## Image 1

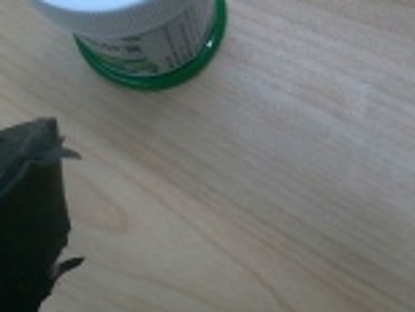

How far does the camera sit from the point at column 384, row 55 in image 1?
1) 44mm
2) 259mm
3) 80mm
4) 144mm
4
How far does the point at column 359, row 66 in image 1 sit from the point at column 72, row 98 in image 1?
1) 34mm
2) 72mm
2
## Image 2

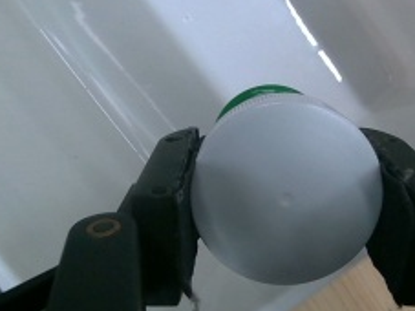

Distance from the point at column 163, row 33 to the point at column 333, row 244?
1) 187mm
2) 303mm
1
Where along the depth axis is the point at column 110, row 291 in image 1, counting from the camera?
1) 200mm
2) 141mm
2
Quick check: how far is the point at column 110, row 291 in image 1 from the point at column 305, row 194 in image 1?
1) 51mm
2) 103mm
1
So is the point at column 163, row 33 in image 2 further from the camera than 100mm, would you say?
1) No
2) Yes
2
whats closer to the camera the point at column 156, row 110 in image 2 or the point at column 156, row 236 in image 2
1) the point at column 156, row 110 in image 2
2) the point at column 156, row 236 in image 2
2
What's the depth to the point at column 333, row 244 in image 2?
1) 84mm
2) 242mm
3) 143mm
1
